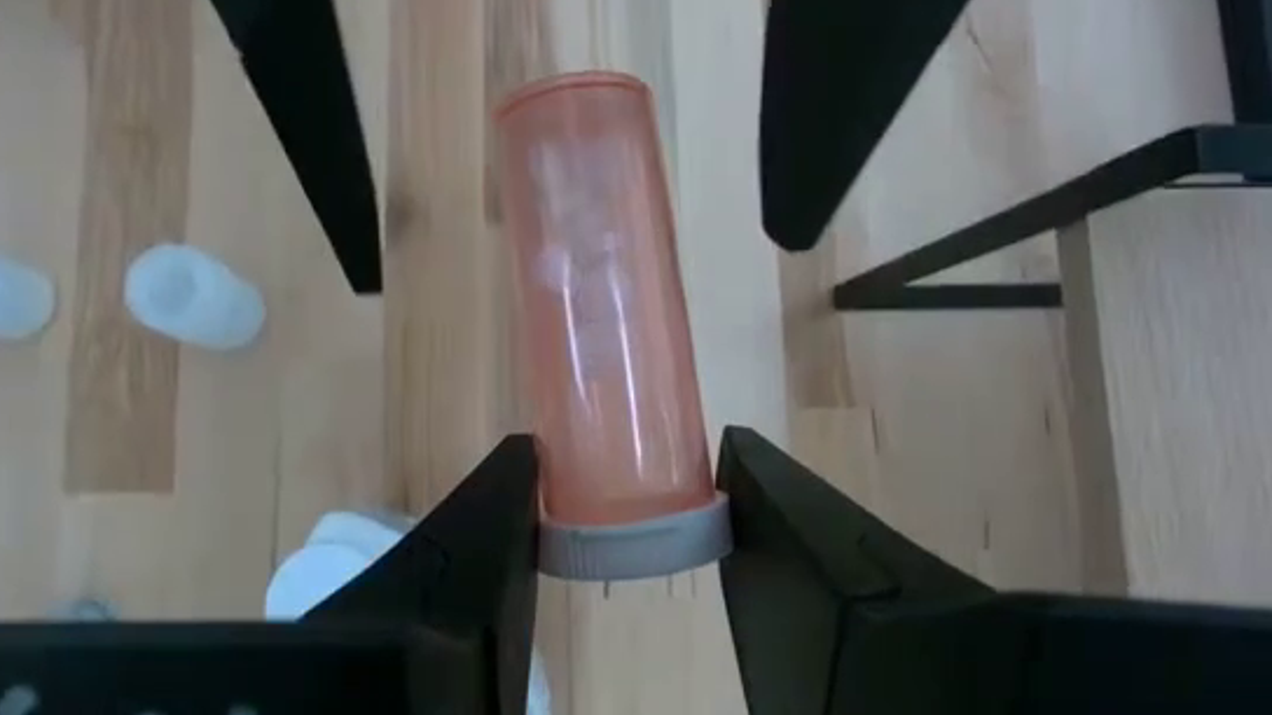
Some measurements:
**How wide is the orange bottle, so I know how far to open the claw? Round it. Tell me briefly.**
2 cm wide.

**What's your best estimate of how long the orange bottle is? Round it. Tell me briefly.**
Around 7 cm long.

**Which is the more faraway one, the counter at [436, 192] or the orange bottle? Tell me briefly.**
That would be the counter.

**How far does the counter sit from the orange bottle at [595, 297]? Round it. Tell me briefly.**
It comes to 26 cm.

